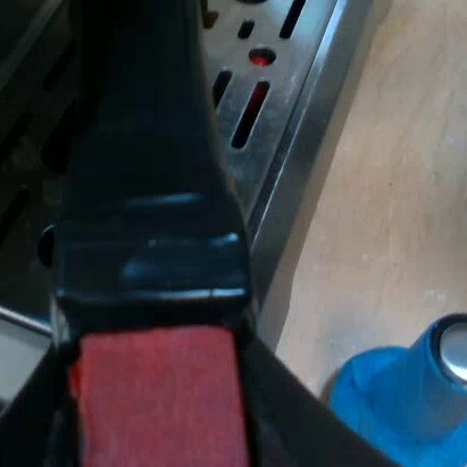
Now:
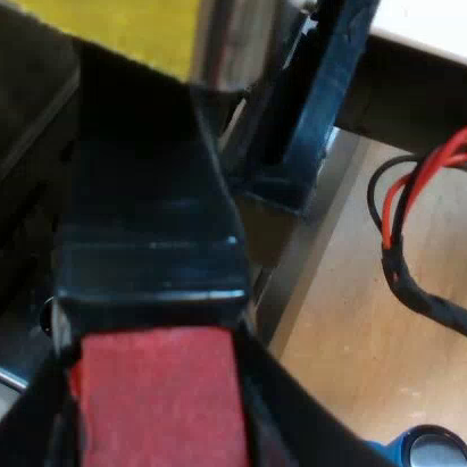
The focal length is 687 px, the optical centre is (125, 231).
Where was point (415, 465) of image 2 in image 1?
[447, 359]
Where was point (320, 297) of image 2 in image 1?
[333, 208]
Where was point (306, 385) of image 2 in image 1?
[325, 298]
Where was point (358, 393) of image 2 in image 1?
[381, 301]
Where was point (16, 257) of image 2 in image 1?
[7, 191]
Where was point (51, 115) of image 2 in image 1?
[30, 43]
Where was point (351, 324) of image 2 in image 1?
[368, 232]
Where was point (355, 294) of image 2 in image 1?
[369, 202]
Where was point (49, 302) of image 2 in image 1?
[46, 234]
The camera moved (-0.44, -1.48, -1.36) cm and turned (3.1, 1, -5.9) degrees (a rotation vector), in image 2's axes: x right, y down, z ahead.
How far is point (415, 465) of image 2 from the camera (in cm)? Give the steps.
Same point in image 1: (447, 359)
Lens distortion: small
Without the rotation = (447, 359) rotated by (-3.1, -1, 5.9) degrees = (420, 429)
Parallax in y = 429 - 465 = -36 px
Pixels from centre = 429 - 231 = 198 px
Depth = (focal length * move down - pixels from centre * move ahead) / parallax = (687 * (-1.48) - 198 * (-1.36)) / (-36) = (-1016.76 - (-269.28)) / (-36) = -747.48 / (-36) = 20.8 cm
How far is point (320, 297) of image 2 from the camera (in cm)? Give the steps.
Same point in image 1: (333, 208)
Lens distortion: small
Without the rotation = (333, 208) rotated by (-3.1, -1, 5.9) degrees = (319, 266)
Parallax in y = 266 - 297 = -31 px
Pixels from centre = 266 - 231 = 35 px
Depth = (focal length * move down - pixels from centre * move ahead) / parallax = (687 * (-1.48) - 35 * (-1.36)) / (-31) = (-1016.76 - (-47.6)) / (-31) = -969.16 / (-31) = 31.3 cm
